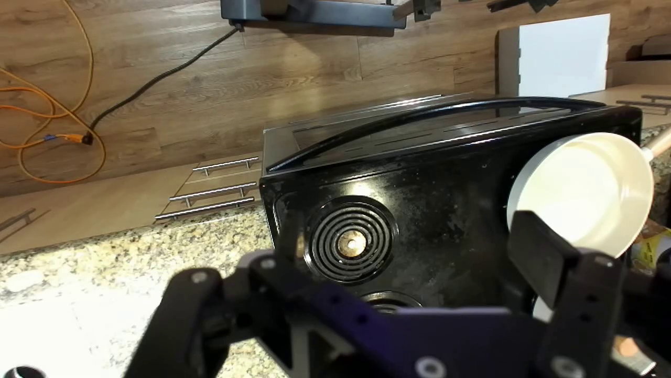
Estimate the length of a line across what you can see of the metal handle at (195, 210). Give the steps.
True size ≈ 19.2 cm
Opposite edges: (155, 219), (253, 199)
Size in the image = √((253 − 155)² + (219 − 199)²) = 100 px
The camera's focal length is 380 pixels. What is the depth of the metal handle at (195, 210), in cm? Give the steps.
Distance = focal length × true size ÷ size in the image = 380 × 19.2 ÷ 100 = 73.0 cm
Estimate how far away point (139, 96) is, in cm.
138.4
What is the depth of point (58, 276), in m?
0.703
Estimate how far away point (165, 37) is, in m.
1.342
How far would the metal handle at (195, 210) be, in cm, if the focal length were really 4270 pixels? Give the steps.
Distance = focal length × true size ÷ size in the image = 4270 × 19.2 ÷ 100 = 819.8 cm
